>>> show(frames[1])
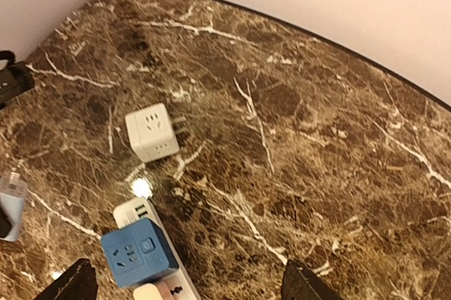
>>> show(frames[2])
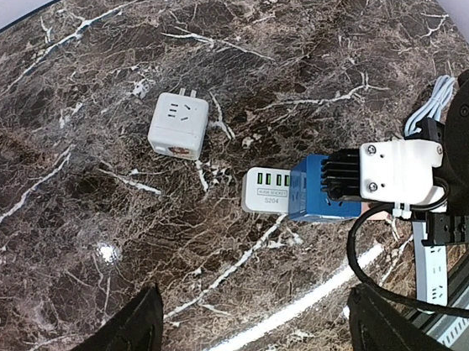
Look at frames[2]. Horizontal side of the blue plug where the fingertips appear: left
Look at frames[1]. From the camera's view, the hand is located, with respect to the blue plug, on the right.
